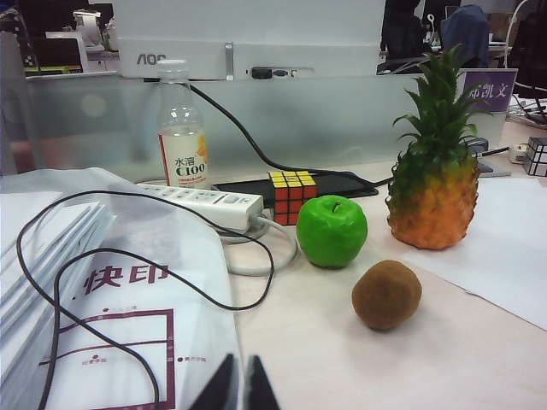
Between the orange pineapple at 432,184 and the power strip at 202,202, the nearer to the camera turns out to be the orange pineapple.
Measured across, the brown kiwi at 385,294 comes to 6 centimetres.
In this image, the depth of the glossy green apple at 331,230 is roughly 40 centimetres.
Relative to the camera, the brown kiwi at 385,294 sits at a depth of 32 centimetres.
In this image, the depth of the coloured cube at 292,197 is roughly 51 centimetres.
